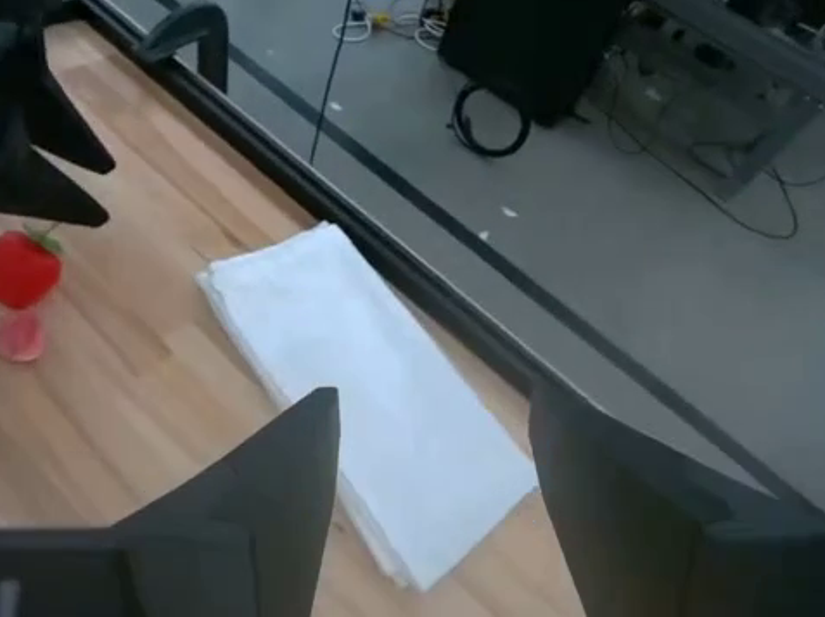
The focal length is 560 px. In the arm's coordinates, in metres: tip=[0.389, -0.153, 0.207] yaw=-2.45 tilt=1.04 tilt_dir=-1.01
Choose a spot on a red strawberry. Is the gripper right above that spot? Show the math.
Red strawberry: pixel (23, 261)
Spot straight below the gripper: (314, 609)
Offset right in the image ≈ -0.183 m
Offset up in the image ≈ 0.160 m
Image right, in the arm's axes = (cos(yaw), sin(yaw)) = (cos(-2.45), sin(-2.45)) = (-0.770, -0.638)
Image up, in the arm's axes = (-sin(yaw), cos(yaw)) = (0.638, -0.770)
Move = offset right * image right + offset up * image up = -0.183 * (-0.770, -0.638) + 0.160 * (0.638, -0.770) = (0.243, -0.006) m
Goal = tip + move = (0.389, -0.153) + (0.243, -0.006) = (0.632, -0.159) m
Distance to move = sqrt(0.243^2 + (-0.006)^2) = 0.243 m
Lined up (within 0.02 m)? 0.243 >= 0.02, so no
